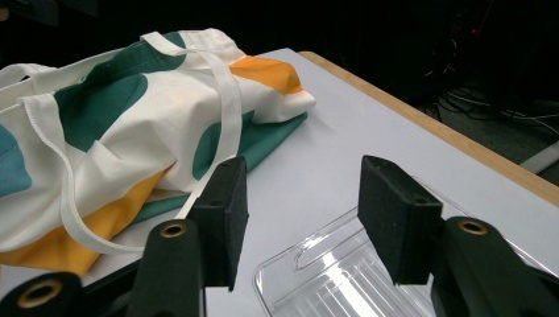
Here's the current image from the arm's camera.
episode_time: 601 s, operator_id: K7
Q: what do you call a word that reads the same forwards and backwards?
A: It's called a palindrome.
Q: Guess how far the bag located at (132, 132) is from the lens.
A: 257 mm.
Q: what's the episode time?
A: 601 s
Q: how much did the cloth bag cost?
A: can't tell from the photo
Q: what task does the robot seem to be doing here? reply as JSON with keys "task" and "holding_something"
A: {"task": "probably handling items on a table, exact goal unclear", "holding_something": false}
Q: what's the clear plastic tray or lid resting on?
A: the white tabletop
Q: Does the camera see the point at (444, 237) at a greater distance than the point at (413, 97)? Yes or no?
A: No.
